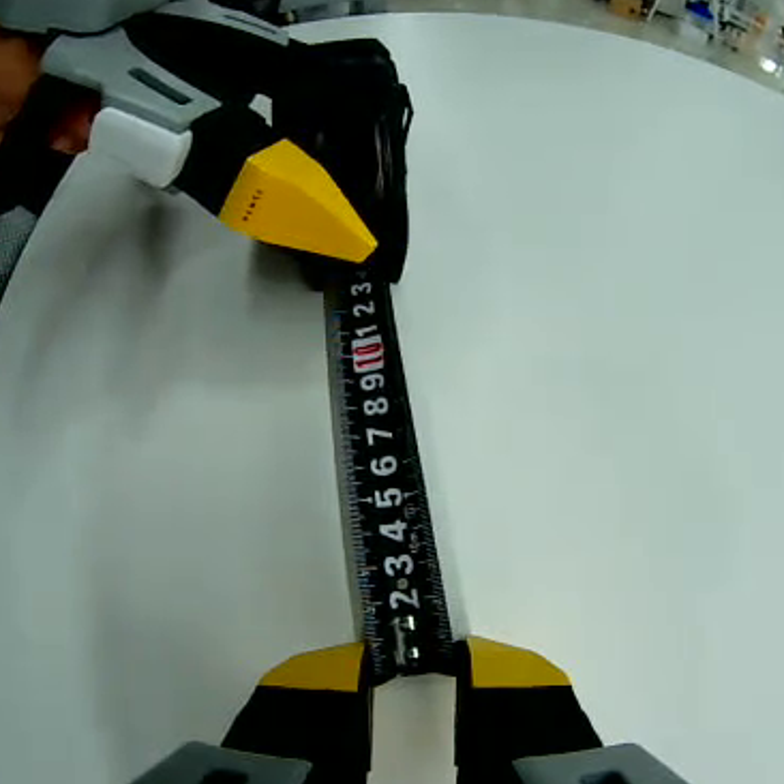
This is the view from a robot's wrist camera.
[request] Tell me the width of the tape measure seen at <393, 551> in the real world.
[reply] Something like 2.2 cm.
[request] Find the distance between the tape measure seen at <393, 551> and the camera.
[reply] 11.5 cm.
